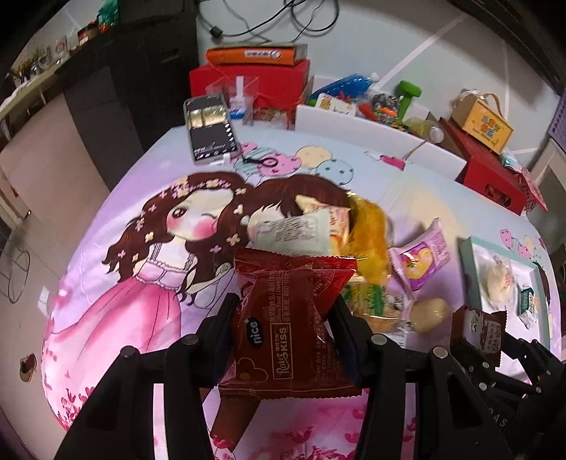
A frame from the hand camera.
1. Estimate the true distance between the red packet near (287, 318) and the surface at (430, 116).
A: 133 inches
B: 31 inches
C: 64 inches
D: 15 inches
B
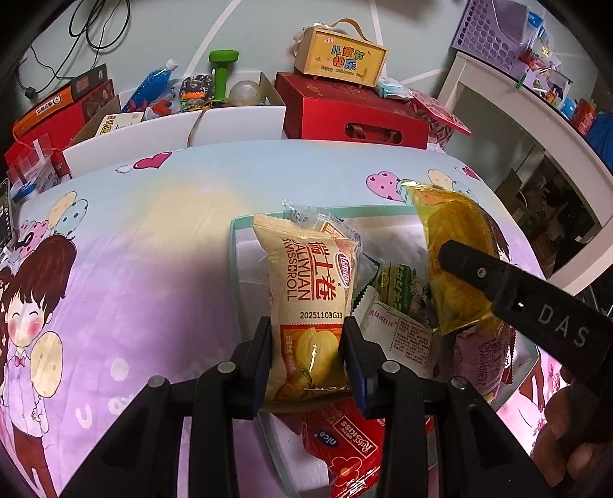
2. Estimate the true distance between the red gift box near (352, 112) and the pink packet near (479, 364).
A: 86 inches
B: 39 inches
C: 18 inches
C
